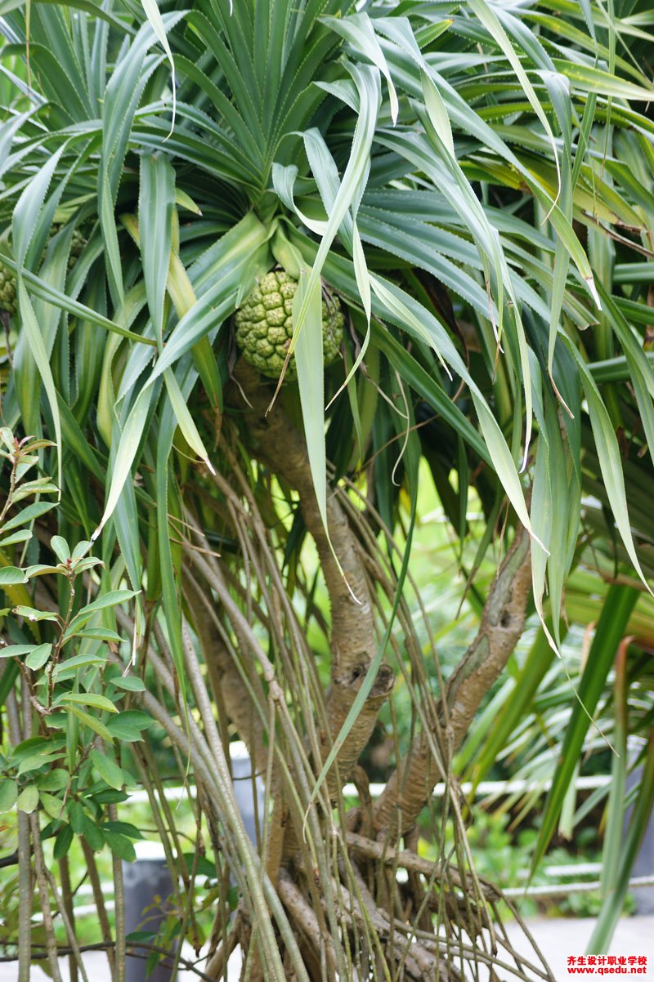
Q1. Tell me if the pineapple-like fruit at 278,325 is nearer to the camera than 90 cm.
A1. nope

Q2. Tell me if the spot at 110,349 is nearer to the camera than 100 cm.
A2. nope

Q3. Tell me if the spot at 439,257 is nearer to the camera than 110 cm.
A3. nope

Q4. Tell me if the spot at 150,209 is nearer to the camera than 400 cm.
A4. yep

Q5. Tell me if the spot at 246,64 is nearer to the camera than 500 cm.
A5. yep

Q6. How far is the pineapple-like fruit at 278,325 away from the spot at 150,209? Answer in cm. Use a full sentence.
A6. The Euclidean distance from the pineapple-like fruit at 278,325 to the spot at 150,209 measures 27.1 cm.

